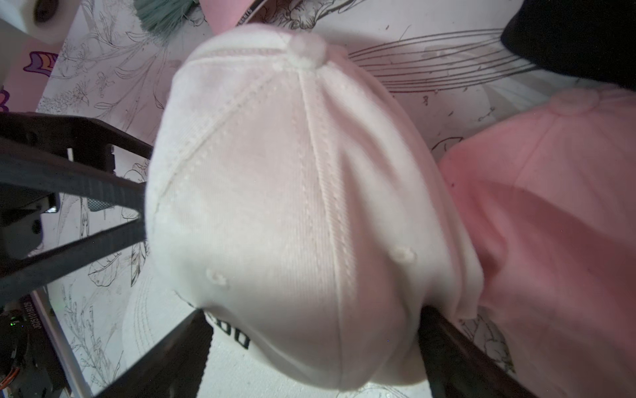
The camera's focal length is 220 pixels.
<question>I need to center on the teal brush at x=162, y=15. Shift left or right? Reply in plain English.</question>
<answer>To grasp the teal brush at x=162, y=15, the jaws have to slide left.</answer>
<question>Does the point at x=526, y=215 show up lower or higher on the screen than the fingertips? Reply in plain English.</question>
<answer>In the picture, the point at x=526, y=215 appears higher than the fingertips.</answer>
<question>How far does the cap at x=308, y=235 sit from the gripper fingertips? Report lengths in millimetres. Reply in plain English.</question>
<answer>The cap at x=308, y=235 is located 49 millimetres from the end effector's fingertips.</answer>
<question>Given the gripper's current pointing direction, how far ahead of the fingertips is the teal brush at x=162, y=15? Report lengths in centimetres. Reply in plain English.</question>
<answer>Looking down the gripper's axis, the fingertips are behind the teal brush at x=162, y=15 by 21.8 centimetres.</answer>
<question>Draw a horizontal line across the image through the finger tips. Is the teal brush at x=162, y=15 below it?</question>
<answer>No.</answer>
